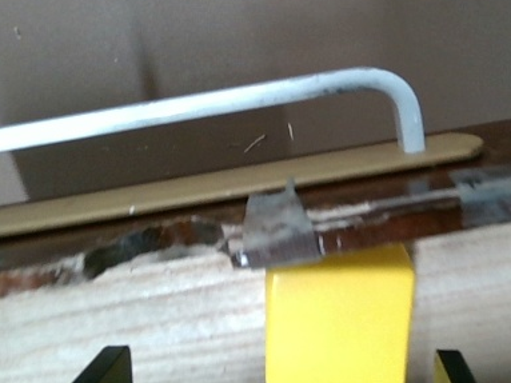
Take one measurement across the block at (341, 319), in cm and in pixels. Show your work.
True size ≈ 4.7 cm
Edges: (266, 319), (411, 319)
Apparent size = 411 - 266 = 145 px
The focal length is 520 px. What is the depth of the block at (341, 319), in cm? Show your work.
Depth = focal length · true size / apparent size = 520 · 4.7 / 145 = 16.9 cm
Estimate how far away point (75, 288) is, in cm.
21.6
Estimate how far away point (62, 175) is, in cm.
32.4
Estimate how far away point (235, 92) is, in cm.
16.5
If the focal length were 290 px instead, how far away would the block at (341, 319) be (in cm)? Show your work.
Depth = focal length · true size / apparent size = 290 · 4.7 / 145 = 9.4 cm
